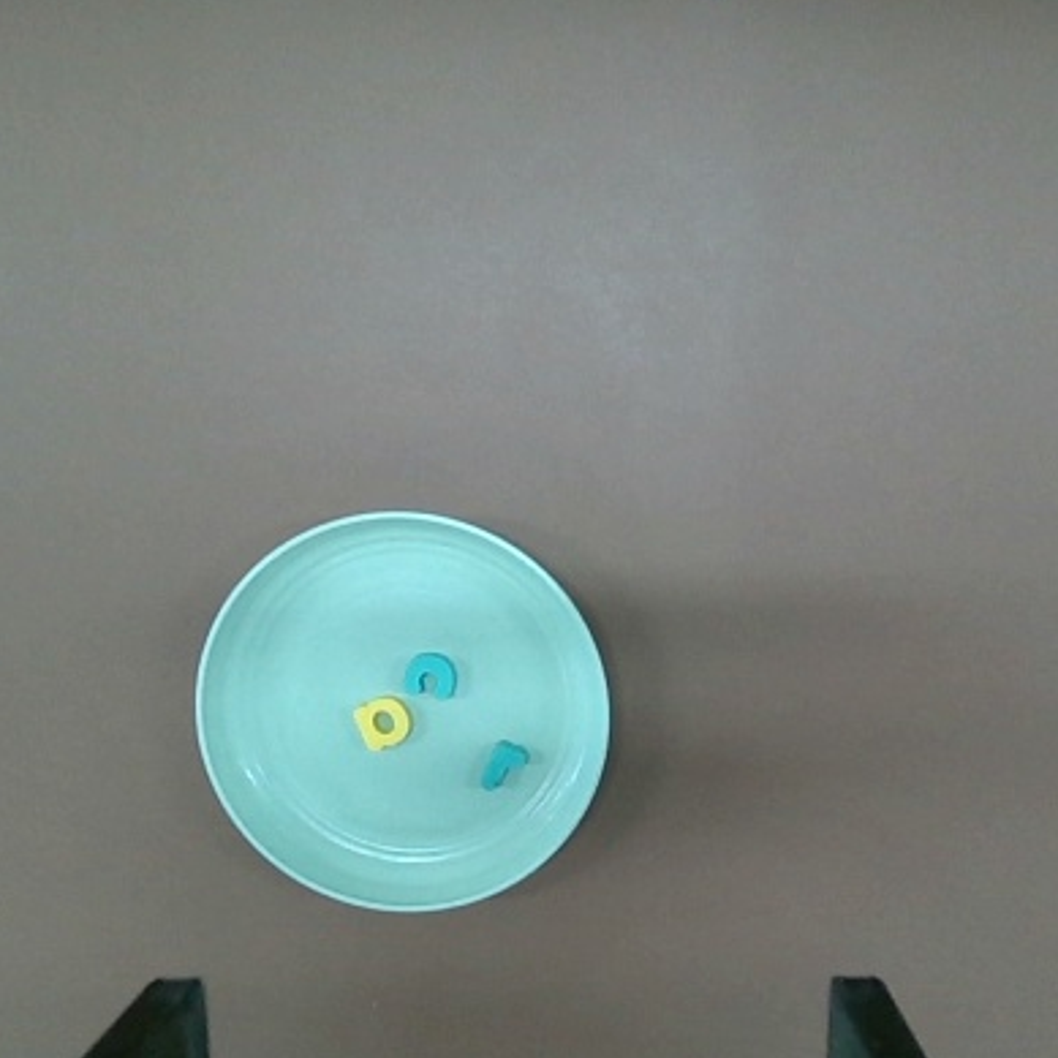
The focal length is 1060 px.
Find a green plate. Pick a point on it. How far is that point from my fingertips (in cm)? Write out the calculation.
Where the fingertips would meet: at (521, 1000), depth ≈ 16.4 cm
Green plate: at (401, 828), depth ≈ 53.1 cm
Forward = object depth - fingertip depth = 53.1 - 16.4 = 36.7 cm
Right of the fingertips ≈ -8.4 cm
Down from the fingertips ≈ 5.2 cm
Distance = sqrt(forward^2 + right^2 + down^2) = sqrt(36.7^2 + (-8.4)^2 + 5.2^2) = 38.0 cm
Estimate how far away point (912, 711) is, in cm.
52.6
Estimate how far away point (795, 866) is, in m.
0.540
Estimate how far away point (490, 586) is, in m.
0.510
